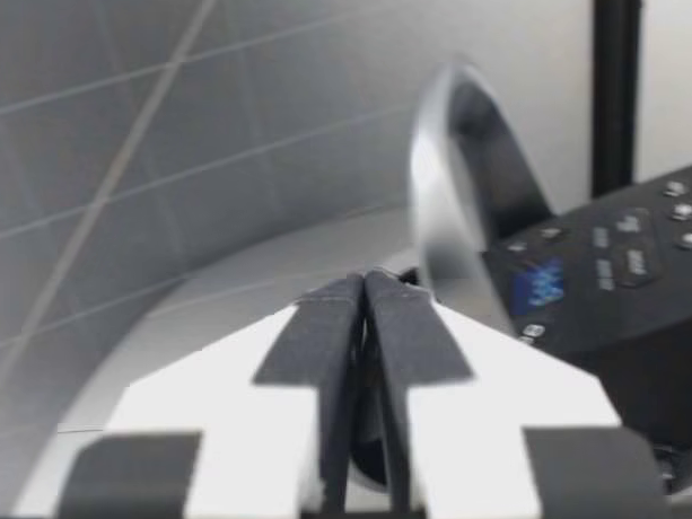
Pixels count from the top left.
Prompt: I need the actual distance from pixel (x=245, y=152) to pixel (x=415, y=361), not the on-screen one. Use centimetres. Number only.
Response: 27.0

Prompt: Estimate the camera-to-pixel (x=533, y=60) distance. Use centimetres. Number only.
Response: 37.1

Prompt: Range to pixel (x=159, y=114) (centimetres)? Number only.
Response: 31.2

